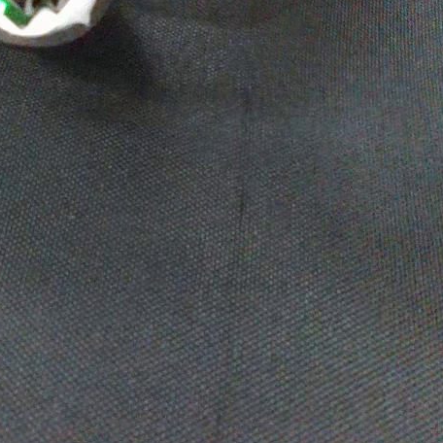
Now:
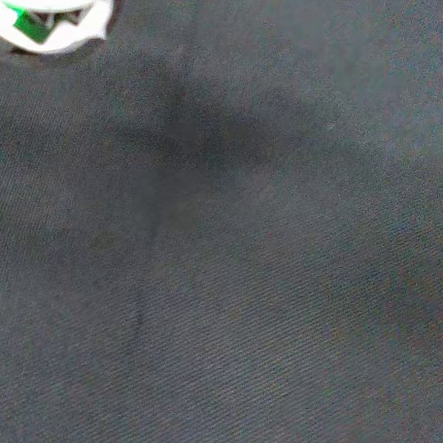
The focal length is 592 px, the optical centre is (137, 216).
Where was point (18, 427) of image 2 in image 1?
[97, 338]
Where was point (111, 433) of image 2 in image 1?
[219, 345]
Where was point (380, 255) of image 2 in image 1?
out of view
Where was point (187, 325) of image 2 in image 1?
[308, 212]
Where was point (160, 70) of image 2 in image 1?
out of view
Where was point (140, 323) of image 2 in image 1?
[246, 211]
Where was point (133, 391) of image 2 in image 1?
[244, 293]
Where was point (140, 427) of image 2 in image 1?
[257, 338]
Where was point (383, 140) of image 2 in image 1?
out of view
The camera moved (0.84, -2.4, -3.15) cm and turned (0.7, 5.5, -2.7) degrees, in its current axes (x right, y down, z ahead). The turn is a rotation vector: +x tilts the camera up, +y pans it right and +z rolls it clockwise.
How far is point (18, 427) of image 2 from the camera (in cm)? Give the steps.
In image 1: (97, 338)
Lens distortion: small
Corrected for the turn = (97, 338) rotated by (-0.7, -5.5, 2.7) degrees = (33, 344)
Shift in y = 344 - 427 = -83 px
Pixels from centre = 344 - 216 = 128 px
Depth = (focal length * move down - pixels from centre * move ahead) / shift = (592 * (-2.4) - 128 * (-3.15)) / (-83) = (-1420.8 - (-403.2)) / (-83) = -1017.6 / (-83) = 12.3 cm
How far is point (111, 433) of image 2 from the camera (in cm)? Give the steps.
In image 1: (219, 345)
Lens distortion: small
Corrected for the turn = (219, 345) rotated by (-0.7, -5.5, 2.7) degrees = (156, 354)
Shift in y = 354 - 433 = -79 px
Pixels from centre = 354 - 216 = 138 px
Depth = (focal length * move down - pixels from centre * move ahead) / shift = (592 * (-2.4) - 138 * (-3.15)) / (-79) = (-1420.8 - (-434.7)) / (-79) = -986.1 / (-79) = 12.5 cm
